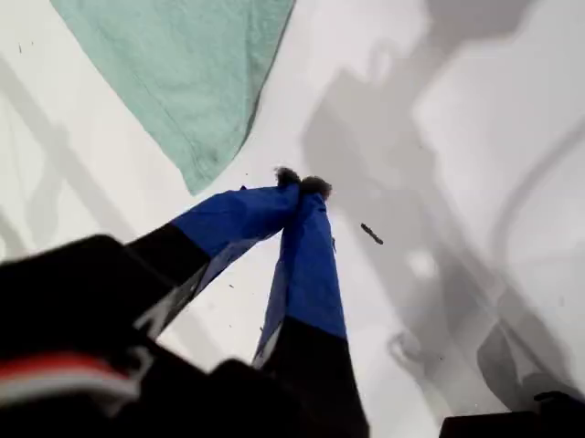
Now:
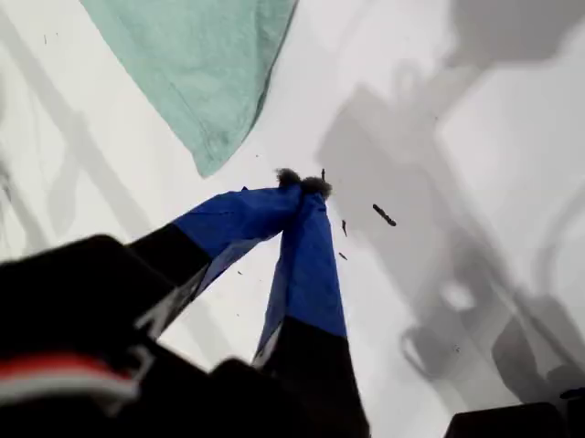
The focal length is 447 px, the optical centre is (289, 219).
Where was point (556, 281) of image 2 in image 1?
[533, 294]
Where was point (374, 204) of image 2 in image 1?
[362, 224]
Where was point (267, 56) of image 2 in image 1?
[256, 80]
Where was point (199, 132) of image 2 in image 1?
[188, 149]
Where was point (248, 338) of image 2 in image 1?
[241, 346]
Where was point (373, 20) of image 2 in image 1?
[360, 49]
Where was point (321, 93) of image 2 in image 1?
[310, 116]
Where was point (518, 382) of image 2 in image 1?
[500, 385]
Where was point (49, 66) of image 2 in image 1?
[25, 77]
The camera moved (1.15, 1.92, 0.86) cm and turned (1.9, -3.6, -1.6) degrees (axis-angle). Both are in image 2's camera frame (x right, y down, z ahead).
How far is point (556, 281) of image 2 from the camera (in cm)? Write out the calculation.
In image 1: (533, 294)
Lens distortion: small
Corrected for the turn = (533, 294) rotated by (-1.9, 3.6, 1.6) degrees = (570, 320)
Shift in y = 320 − 281 = 39 px
Pixels from centre = 320 − 219 = 101 px
Depth = (focal length × move down − pixels from centre × move ahead) / shift = (447 × 1.92 − 101 × 0.86) / 39 = (858.24 − 86.86) / 39 = 771.38 / 39 = 19.8 cm
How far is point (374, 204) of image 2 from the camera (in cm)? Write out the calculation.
In image 1: (362, 224)
Lens distortion: small
Corrected for the turn = (362, 224) rotated by (-1.9, 3.6, 1.6) degrees = (391, 241)
Shift in y = 241 − 204 = 37 px
Pixels from centre = 241 − 219 = 22 px
Depth = (focal length × move down − pixels from centre × move ahead) / shift = (447 × 1.92 − 22 × 0.86) / 37 = (858.24 − 18.92) / 37 = 839.32 / 37 = 22.7 cm
